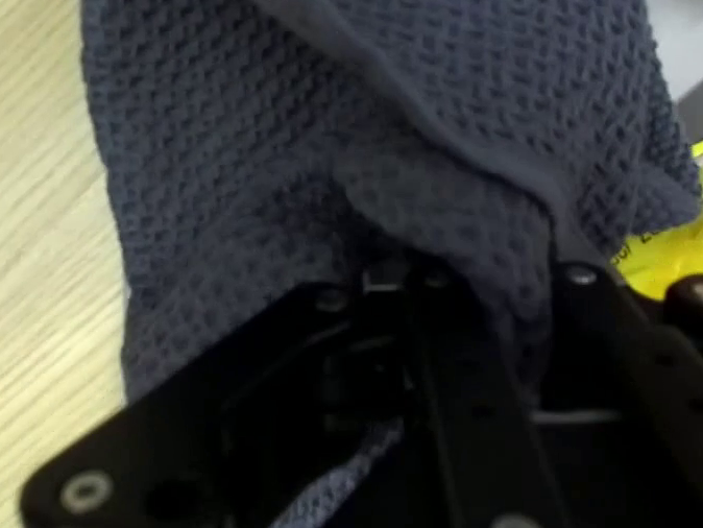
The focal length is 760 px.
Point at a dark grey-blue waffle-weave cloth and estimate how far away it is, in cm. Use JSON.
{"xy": [374, 80], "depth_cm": 13.2}
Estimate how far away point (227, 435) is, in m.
0.096
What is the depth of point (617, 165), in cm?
14.4
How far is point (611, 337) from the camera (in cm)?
10.5
